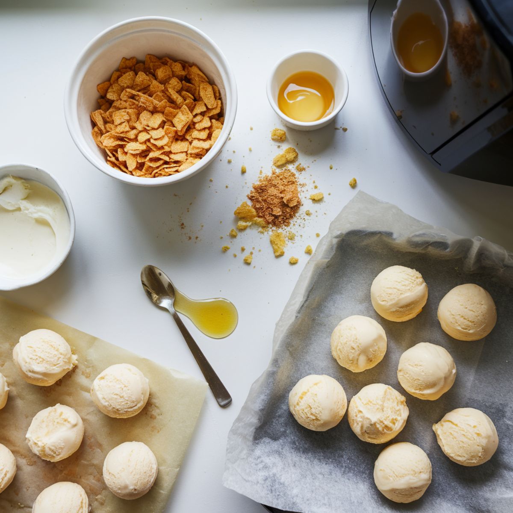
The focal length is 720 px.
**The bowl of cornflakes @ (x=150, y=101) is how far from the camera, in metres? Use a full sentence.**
The estimated depth of the bowl of cornflakes @ (x=150, y=101) from the camera is 0.64 metres.

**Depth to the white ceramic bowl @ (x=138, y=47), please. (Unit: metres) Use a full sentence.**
The camera sees the white ceramic bowl @ (x=138, y=47) at a depth of 0.64 metres.

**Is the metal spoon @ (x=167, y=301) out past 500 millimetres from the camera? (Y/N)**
Y.

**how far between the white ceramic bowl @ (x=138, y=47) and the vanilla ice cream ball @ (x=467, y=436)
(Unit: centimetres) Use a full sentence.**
The distance from the white ceramic bowl @ (x=138, y=47) to the vanilla ice cream ball @ (x=467, y=436) is 44 centimetres.

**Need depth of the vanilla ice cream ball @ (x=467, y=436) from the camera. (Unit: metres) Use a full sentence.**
Looking through the camera, the vanilla ice cream ball @ (x=467, y=436) is about 0.61 metres away.

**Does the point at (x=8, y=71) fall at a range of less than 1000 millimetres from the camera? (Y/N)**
Y.

